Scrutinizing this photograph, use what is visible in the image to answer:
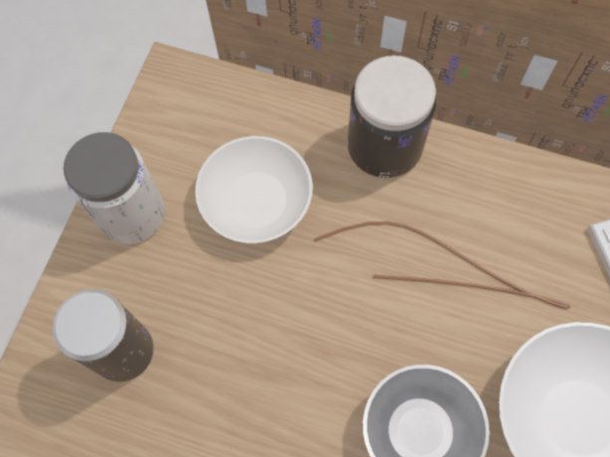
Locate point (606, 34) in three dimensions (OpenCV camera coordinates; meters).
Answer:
(0.357, -0.230, 0.843)

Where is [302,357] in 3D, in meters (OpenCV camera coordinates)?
(-0.003, 0.135, 0.735)

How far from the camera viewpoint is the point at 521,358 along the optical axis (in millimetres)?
698

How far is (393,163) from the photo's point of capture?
77.0cm

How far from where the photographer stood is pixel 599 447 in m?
0.69

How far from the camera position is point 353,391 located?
0.72m

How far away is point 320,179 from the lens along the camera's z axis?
811 mm

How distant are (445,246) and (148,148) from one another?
1.184 feet

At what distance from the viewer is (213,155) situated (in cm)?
78.6

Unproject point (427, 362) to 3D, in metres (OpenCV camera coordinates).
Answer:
(0.128, 0.139, 0.731)

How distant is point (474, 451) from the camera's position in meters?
0.67

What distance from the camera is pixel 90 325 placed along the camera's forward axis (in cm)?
62.7

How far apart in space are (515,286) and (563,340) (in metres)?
0.08

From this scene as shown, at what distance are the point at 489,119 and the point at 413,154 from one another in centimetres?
36.2

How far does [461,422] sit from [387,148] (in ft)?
0.94

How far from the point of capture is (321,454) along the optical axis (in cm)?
69.9
